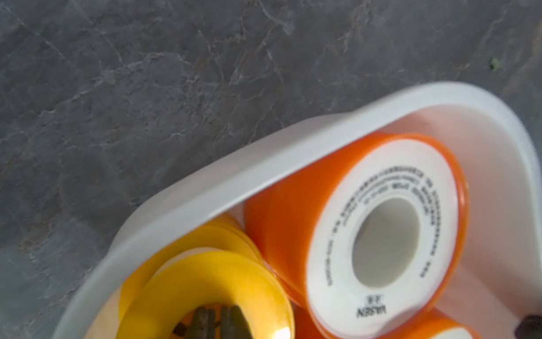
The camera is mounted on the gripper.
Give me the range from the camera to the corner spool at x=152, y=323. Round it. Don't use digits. three inches
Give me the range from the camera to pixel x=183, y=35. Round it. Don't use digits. five inches
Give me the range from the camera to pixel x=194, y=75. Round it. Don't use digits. five inches
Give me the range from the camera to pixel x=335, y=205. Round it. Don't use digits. four inches
